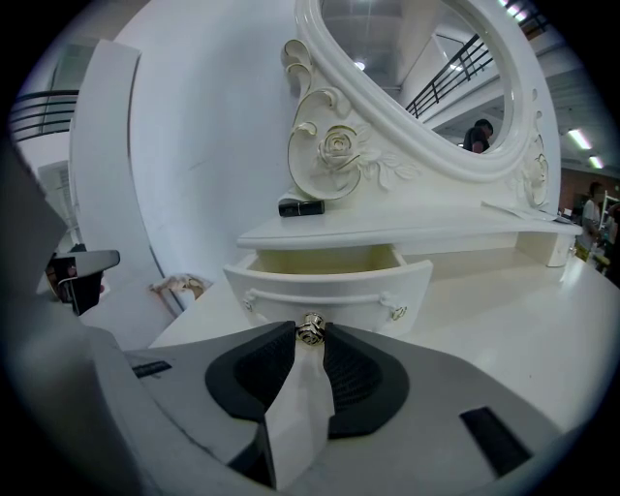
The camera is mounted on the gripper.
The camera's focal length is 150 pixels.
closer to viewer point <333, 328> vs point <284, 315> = point <333, 328>
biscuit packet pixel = No biscuit packet in view
